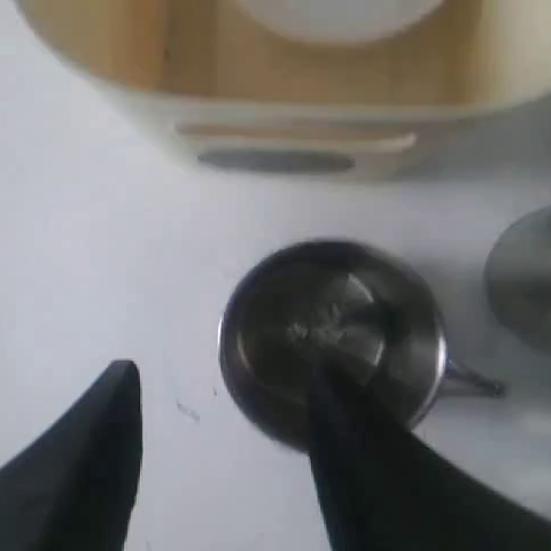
jaw tip to the circle bin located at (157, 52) distance: 247 millimeters
